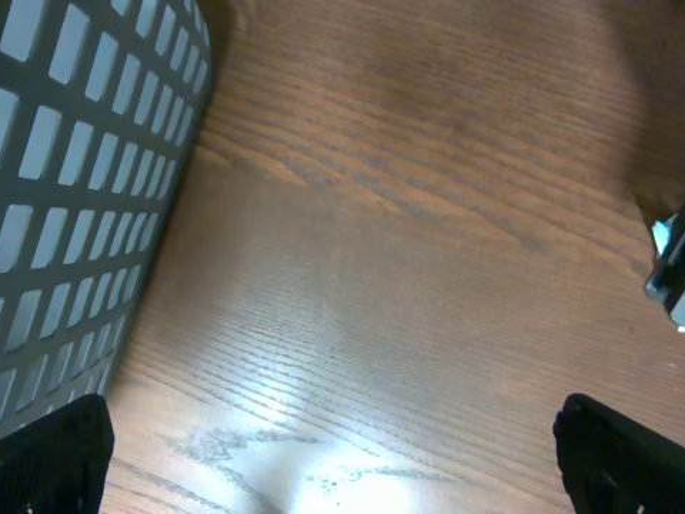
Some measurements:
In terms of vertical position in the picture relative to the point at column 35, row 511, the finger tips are further up.
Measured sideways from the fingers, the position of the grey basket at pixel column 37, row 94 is 0.10 m to the left.
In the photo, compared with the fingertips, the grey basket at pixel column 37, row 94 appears higher.
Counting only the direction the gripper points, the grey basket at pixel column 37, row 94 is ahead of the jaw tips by 0.10 m.
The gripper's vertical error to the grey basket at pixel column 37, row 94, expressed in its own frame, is 0.05 m up.
